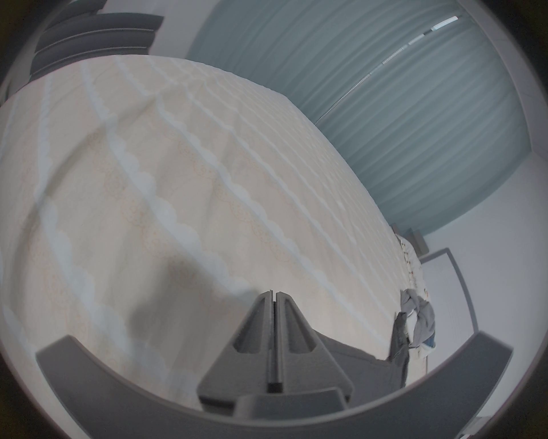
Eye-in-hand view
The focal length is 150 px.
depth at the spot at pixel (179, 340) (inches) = 2.6
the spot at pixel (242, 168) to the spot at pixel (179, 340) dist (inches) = 7.1
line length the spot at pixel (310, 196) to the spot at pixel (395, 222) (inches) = 68.2
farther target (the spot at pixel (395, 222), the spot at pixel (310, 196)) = spot at pixel (395, 222)
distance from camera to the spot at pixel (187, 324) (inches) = 2.9
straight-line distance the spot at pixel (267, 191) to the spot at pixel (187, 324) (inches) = 6.4
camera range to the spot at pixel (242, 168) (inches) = 7.1
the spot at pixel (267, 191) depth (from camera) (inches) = 7.5
